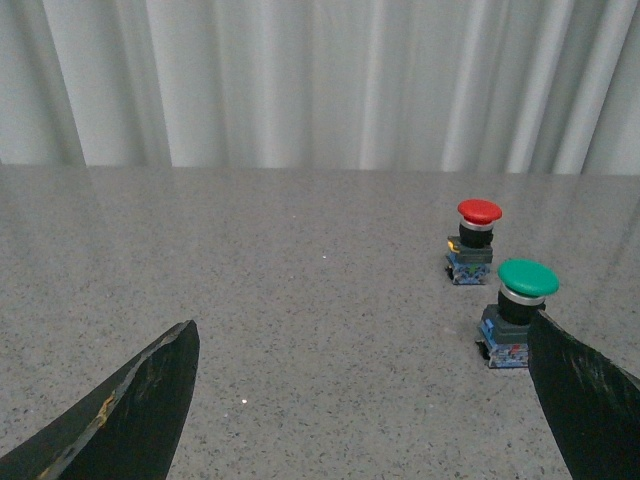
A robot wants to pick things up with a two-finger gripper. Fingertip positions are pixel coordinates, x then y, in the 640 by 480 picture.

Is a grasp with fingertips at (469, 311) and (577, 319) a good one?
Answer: Yes

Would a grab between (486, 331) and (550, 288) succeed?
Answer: Yes

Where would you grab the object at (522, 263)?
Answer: [[457, 302], [578, 307]]

